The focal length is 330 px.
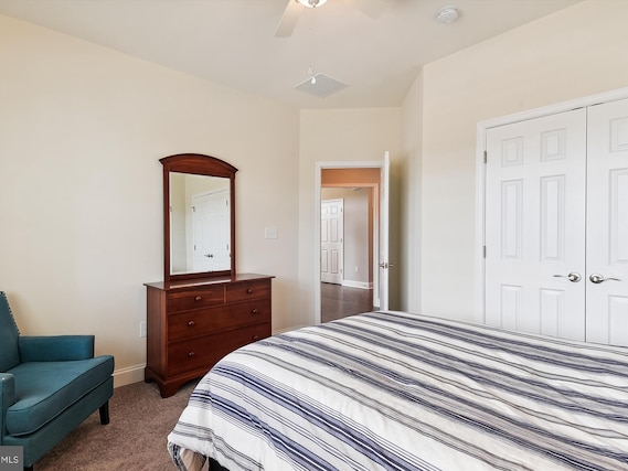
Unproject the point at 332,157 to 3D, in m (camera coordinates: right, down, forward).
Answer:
(0.22, -0.95, 4.06)

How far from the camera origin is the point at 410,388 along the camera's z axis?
1.08m

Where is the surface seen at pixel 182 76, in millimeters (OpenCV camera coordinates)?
(-1230, -1484, 3065)

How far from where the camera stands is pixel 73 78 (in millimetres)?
2476

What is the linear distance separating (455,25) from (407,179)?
153 centimetres

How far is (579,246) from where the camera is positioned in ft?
7.61

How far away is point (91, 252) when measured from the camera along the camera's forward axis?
2562mm

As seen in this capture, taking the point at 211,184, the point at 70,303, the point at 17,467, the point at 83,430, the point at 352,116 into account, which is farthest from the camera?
the point at 352,116

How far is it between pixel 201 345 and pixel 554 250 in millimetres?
2763

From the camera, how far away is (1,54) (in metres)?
2.19

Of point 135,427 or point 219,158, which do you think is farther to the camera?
point 219,158

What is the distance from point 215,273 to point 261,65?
1991mm

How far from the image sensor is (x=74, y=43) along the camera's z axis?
97.6 inches

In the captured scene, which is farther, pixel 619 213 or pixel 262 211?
pixel 262 211

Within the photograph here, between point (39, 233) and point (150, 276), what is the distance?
865 mm

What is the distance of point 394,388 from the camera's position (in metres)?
1.08

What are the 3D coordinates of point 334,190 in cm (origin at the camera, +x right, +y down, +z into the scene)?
(51, -113, 834)

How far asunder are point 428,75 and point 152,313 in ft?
10.4

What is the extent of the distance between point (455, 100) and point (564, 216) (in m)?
1.26

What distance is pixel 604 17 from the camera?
2.20 m

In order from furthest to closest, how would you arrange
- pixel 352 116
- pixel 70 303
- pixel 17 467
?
pixel 352 116 > pixel 70 303 > pixel 17 467

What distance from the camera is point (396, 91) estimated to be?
3.55m

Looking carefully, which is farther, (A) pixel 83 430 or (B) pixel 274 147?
(B) pixel 274 147
